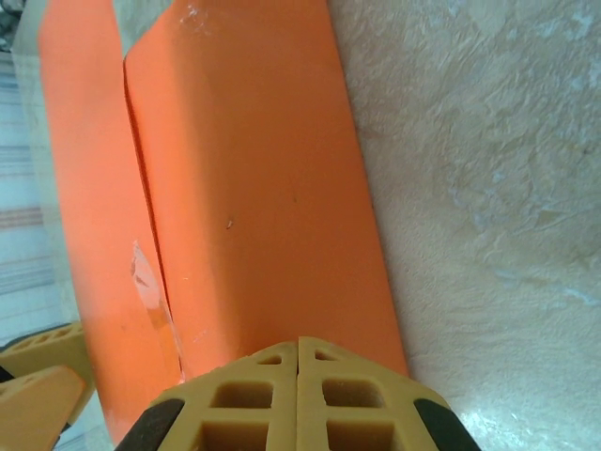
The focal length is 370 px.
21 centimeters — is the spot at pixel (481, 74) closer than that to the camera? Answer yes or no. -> yes
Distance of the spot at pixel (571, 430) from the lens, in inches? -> about 4.0 inches
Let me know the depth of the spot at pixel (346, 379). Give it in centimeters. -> about 7.2 centimeters
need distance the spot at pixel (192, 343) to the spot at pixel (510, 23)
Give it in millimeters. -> about 124 millimeters
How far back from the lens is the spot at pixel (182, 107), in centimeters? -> about 9.8 centimeters
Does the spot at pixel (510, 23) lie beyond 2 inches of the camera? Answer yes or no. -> yes
